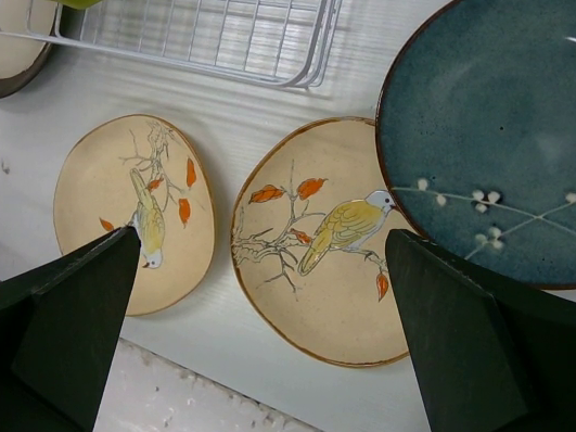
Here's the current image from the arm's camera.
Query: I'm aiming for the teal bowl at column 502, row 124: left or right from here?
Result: right
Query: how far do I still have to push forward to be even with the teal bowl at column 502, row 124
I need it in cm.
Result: 14.6
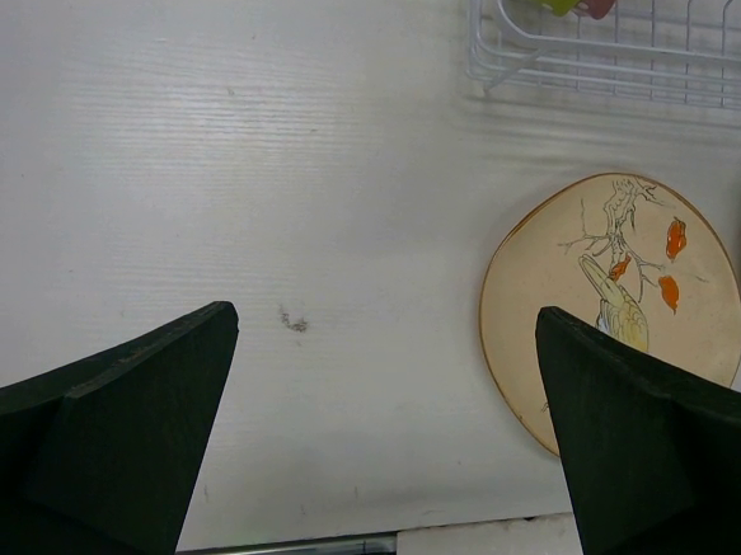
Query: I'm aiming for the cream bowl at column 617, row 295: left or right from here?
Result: right
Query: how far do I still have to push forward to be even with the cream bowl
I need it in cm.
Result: 12.7
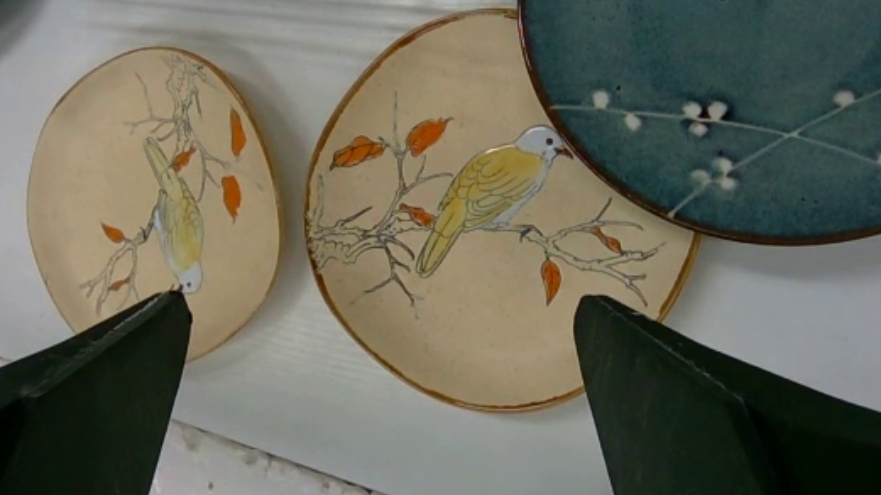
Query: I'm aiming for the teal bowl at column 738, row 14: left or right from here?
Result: right
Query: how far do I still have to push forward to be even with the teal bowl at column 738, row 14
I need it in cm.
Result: 17.4
